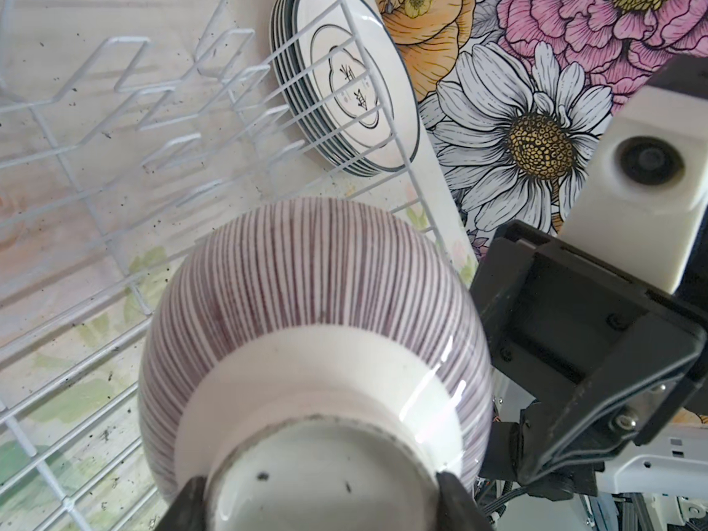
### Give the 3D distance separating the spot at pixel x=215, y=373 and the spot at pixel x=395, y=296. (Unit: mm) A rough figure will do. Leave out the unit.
46

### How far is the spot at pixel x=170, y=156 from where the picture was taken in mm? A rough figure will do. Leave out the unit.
297

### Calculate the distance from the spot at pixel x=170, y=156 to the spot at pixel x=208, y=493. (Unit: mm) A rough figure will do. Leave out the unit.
268

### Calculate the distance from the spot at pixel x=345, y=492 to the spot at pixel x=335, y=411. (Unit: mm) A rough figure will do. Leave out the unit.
19

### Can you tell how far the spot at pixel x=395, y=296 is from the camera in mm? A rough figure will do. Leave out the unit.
102

